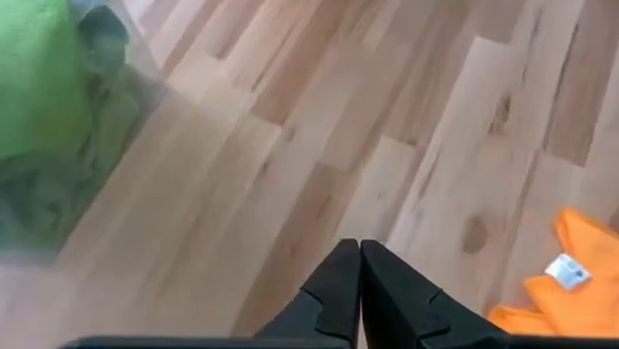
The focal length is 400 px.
Out of the spot at <374, 347> and the spot at <318, 167>, closest to the camera is the spot at <374, 347>.
In this image, the depth of the spot at <349, 234> is roughly 34 centimetres.
The range from the camera to the spot at <368, 52> is 41 centimetres.
